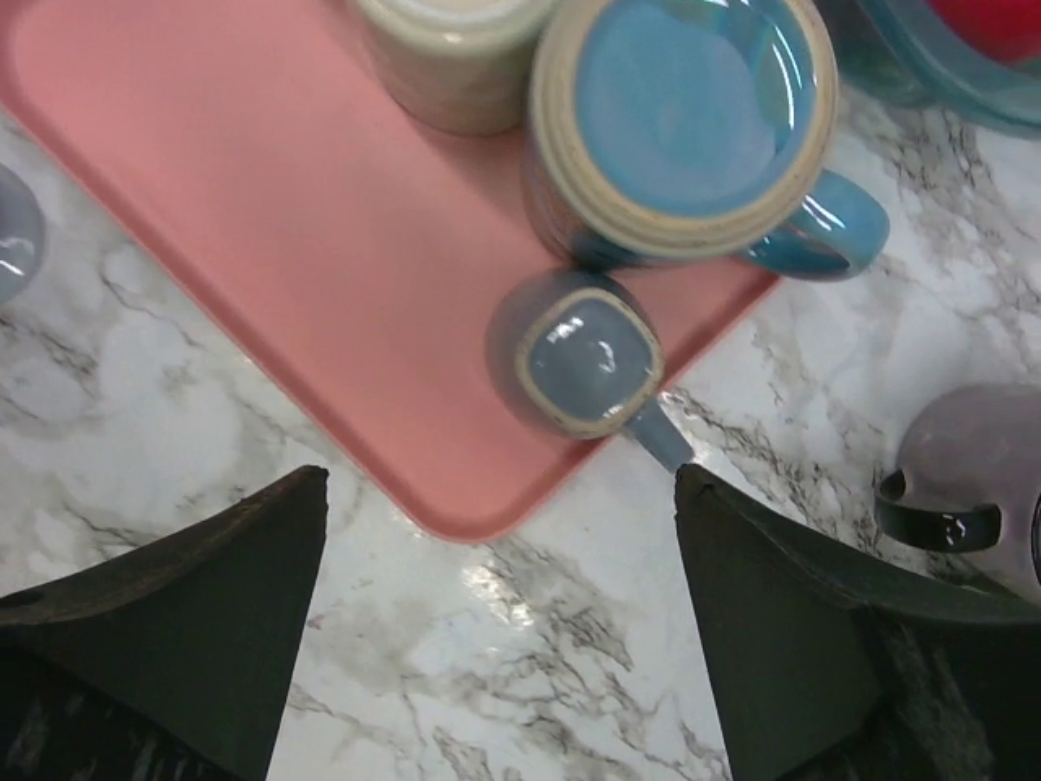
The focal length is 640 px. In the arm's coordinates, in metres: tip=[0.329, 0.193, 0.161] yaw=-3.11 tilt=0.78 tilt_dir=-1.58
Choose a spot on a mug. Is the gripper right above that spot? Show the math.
Mug: at (680, 114)
Spot straight below the gripper: (498, 409)
Gap right in the picture ≈ 0.049 m
Gap up in the picture ≈ 0.091 m
Picture right, in the arm's axes = (cos(yaw), sin(yaw)) = (cos(-3.11), sin(-3.11)) = (-1.000, -0.032)
Picture up, in the arm's axes = (-sin(yaw), cos(yaw)) = (0.032, -1.000)
Move = gap right * picture right + gap up * picture up = 0.049 * (-1.000, -0.032) + 0.091 * (0.032, -1.000) = (-0.046, -0.093) m
Target = tip + move = (0.329, 0.193) + (-0.046, -0.093) = (0.283, 0.100) m
Length of the move = sqrt((-0.046)^2 + (-0.093)^2) = 0.104 m
Lined up (within 0.02 m)? 0.104 >= 0.02, so no
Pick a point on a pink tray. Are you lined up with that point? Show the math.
Pink tray: at (352, 239)
Spot straight below the gripper: (498, 409)
Gap right in the picture ≈ -0.063 m
Gap up in the picture ≈ 0.076 m
Picture right, in the arm's axes = (cos(yaw), sin(yaw)) = (cos(-3.11), sin(-3.11)) = (-1.000, -0.032)
Picture up, in the arm's axes = (-sin(yaw), cos(yaw)) = (0.032, -1.000)
Move = gap right * picture right + gap up * picture up = -0.063 * (-1.000, -0.032) + 0.076 * (0.032, -1.000) = (0.065, -0.074) m
Target = tip + move = (0.329, 0.193) + (0.065, -0.074) = (0.394, 0.119) m
Length of the move = sqrt(0.065^2 + (-0.074)^2) = 0.098 m
Lined up (within 0.02 m)? 0.098 >= 0.02, so no
